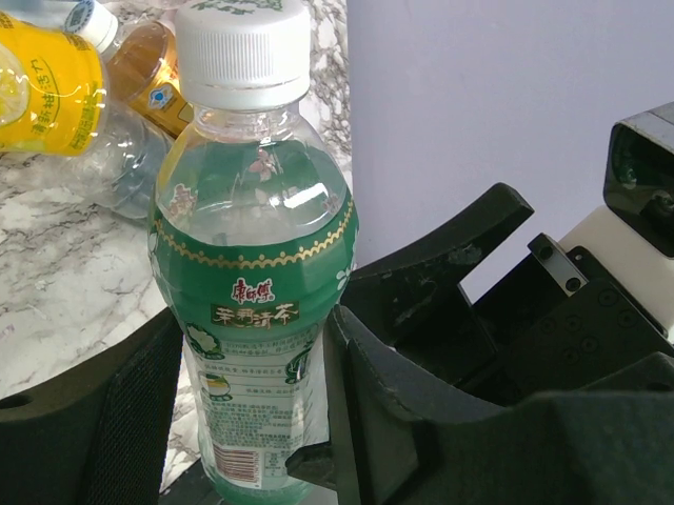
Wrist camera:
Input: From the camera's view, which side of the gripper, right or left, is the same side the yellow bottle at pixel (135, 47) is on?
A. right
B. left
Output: B
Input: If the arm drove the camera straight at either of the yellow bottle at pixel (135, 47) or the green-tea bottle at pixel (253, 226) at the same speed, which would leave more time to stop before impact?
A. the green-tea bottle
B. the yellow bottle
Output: B
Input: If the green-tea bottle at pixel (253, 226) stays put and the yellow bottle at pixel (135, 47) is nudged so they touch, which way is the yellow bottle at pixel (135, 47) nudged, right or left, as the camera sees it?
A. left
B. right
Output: B
